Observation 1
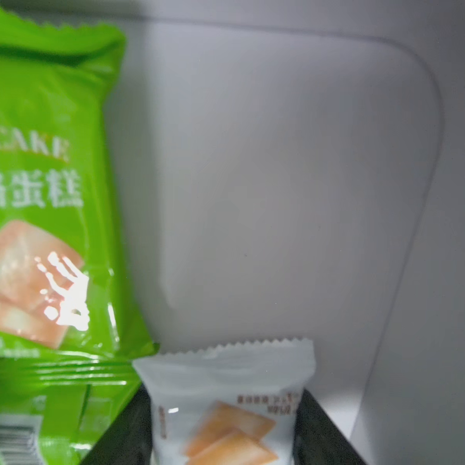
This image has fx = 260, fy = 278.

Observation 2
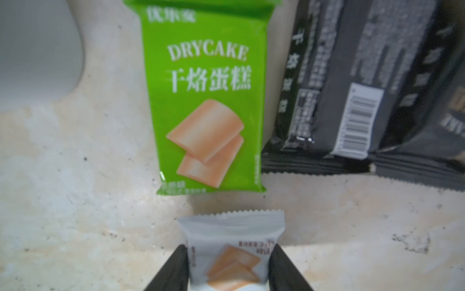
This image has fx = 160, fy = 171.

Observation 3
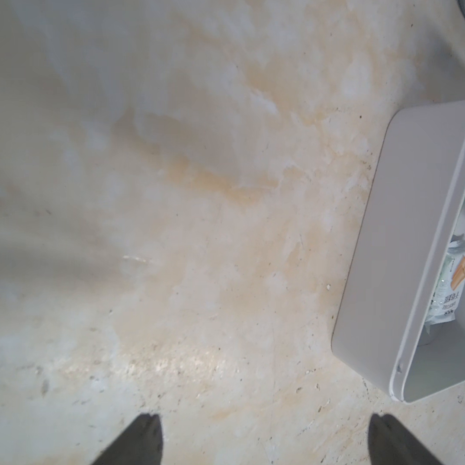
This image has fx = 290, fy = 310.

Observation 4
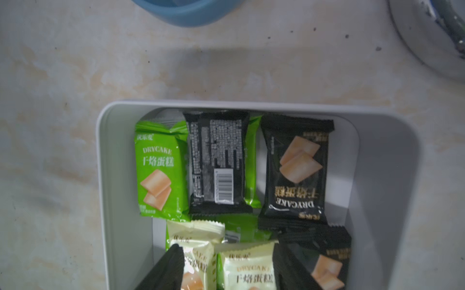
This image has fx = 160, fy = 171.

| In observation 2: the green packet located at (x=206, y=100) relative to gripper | Left by 0.9cm / up by 7.6cm / back by 0.1cm |
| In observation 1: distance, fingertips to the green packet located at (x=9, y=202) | 8.6cm |
